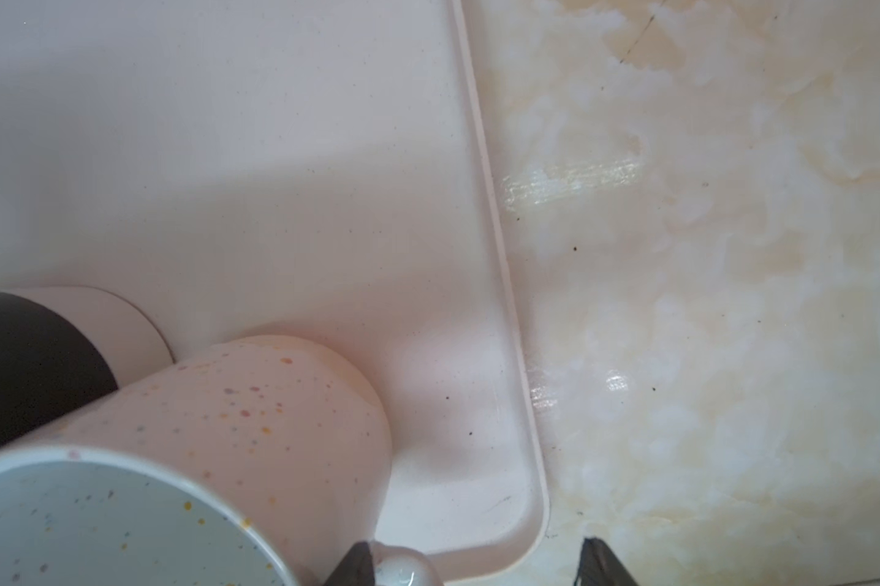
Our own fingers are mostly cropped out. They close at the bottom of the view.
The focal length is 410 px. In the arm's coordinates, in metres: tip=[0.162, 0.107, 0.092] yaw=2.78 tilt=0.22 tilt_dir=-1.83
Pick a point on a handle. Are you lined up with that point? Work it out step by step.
Handle: at (411, 566)
Spot straight below the gripper: (479, 411)
Offset right in the image: about -0.016 m
Offset up in the image: about -0.007 m
Image right, in the arm's axes = (cos(yaw), sin(yaw)) = (cos(2.78), sin(2.78)) = (-0.935, 0.354)
Image up, in the arm's axes = (-sin(yaw), cos(yaw)) = (-0.354, -0.935)
Move = offset right * image right + offset up * image up = -0.016 * (-0.935, 0.354) + (-0.007) * (-0.354, -0.935) = (0.017, 0.001) m
New position = tip + move = (0.162, 0.107) + (0.017, 0.001) = (0.179, 0.108) m
Distance to move = sqrt(0.017^2 + 0.001^2) = 0.017 m
Lined up (within 0.02 m)? 0.017 < 0.02, so yes
